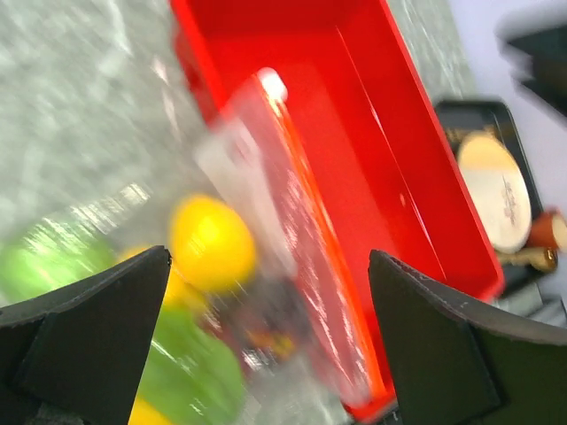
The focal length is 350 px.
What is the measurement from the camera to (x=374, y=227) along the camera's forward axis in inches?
17.84

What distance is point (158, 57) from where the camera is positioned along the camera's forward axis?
0.364 meters

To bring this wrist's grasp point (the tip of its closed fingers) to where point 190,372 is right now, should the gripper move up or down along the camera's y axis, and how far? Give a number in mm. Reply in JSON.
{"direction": "down", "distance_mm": 87}

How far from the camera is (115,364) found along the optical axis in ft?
0.338

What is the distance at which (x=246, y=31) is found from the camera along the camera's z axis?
414 millimetres

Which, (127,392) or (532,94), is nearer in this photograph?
(127,392)

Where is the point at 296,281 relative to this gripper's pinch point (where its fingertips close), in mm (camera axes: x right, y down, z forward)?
(18, 38, 142)

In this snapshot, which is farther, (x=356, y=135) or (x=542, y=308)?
(x=542, y=308)

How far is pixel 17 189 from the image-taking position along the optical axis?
28.1 centimetres

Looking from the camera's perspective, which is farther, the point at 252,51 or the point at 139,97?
the point at 252,51

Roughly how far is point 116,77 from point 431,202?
0.411 meters

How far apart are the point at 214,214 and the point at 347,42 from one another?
35.6cm

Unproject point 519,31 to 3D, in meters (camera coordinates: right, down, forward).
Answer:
(0.158, -0.122, 0.228)

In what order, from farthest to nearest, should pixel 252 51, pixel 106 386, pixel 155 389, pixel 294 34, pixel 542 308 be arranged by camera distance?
pixel 542 308 → pixel 294 34 → pixel 252 51 → pixel 155 389 → pixel 106 386

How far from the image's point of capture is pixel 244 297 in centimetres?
28.4

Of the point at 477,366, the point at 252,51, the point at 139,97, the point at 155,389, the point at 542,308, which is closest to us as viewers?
the point at 477,366

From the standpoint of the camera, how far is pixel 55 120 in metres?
0.305

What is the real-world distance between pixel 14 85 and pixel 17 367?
0.325 meters

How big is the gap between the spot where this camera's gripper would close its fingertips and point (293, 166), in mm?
113

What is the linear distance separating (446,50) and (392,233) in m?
0.408

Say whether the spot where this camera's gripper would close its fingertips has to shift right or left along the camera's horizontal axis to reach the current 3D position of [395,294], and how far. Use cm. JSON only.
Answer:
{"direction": "right", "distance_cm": 4.4}

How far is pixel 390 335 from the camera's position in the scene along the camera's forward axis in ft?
0.393

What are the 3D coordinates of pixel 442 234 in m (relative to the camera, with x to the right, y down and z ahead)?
(0.223, 0.027, 0.480)

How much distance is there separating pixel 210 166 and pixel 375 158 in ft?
0.845

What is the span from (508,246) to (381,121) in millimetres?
321

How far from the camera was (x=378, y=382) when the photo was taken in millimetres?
271

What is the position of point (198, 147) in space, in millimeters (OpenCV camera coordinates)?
(-88, -71, 365)
